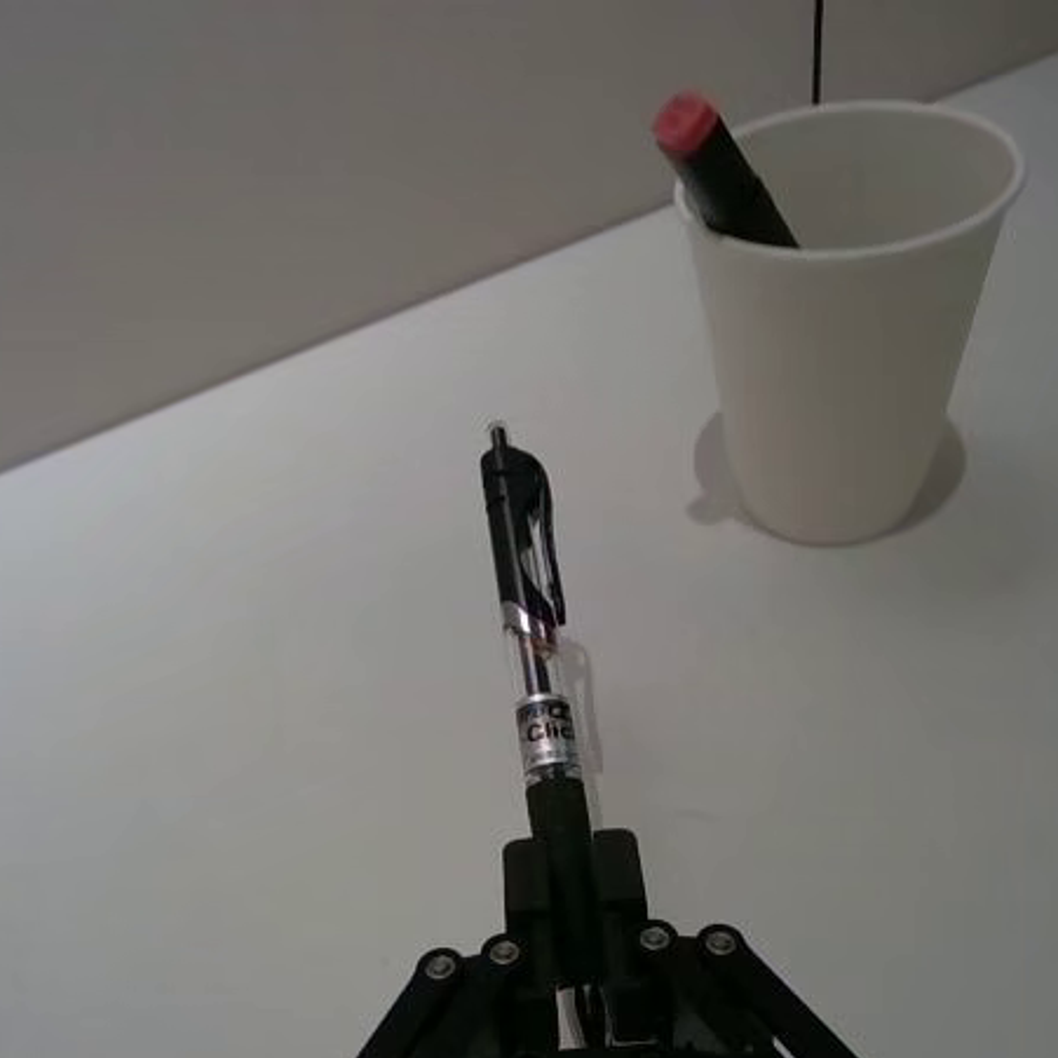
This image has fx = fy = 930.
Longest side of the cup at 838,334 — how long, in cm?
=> 13.0cm
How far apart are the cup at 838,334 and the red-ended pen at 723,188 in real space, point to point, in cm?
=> 5.0cm
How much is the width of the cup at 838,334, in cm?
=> 8.1cm
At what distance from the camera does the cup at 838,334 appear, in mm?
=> 249mm
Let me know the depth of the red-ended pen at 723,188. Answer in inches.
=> 9.5in
